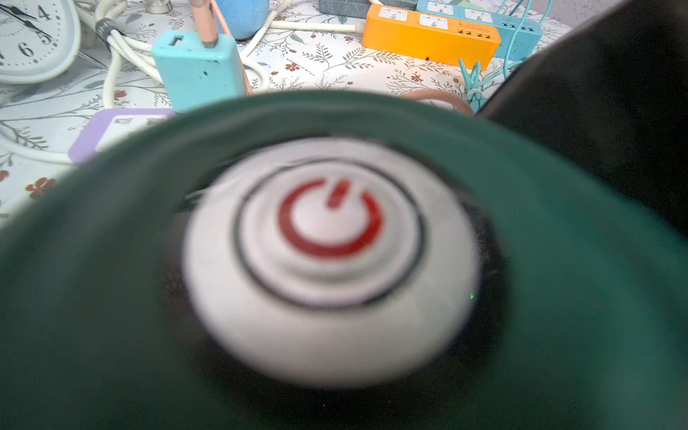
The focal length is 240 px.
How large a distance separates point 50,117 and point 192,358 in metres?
0.241

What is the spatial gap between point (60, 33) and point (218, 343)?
29.1 cm

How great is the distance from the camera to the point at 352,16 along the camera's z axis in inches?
13.07

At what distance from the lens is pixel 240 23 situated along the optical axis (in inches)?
10.42

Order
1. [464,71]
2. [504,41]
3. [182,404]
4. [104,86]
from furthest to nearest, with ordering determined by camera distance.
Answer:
[504,41] → [464,71] → [104,86] → [182,404]

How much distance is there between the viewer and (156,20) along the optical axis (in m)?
0.289

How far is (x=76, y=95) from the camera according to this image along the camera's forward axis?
0.677 feet

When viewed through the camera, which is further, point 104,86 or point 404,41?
point 404,41

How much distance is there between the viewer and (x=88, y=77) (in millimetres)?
219

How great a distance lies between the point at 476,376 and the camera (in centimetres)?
6.9

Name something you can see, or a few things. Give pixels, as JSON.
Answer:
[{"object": "silver button", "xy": [328, 261]}]

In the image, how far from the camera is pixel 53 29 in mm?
198

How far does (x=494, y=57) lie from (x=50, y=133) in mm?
450

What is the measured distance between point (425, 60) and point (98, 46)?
349 millimetres

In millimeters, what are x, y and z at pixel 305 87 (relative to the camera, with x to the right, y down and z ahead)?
(-21, -116, 237)

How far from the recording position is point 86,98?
0.206m

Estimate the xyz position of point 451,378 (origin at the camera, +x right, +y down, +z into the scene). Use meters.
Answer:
(0.037, 0.046, 0.071)

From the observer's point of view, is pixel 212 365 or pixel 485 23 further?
pixel 485 23
